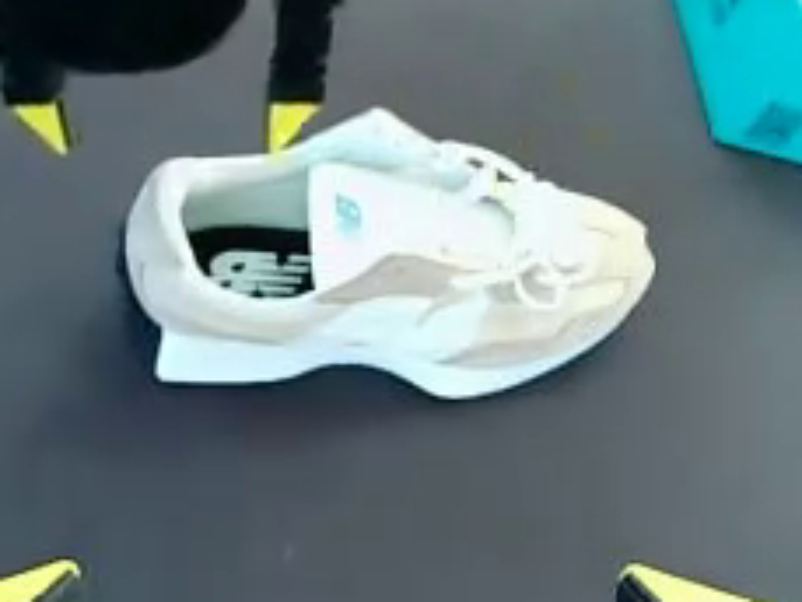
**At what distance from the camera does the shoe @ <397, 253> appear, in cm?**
32.6 cm

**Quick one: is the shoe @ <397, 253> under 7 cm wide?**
No

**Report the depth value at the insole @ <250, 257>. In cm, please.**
37.7 cm

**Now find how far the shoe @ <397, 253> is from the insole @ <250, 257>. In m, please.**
0.089 m

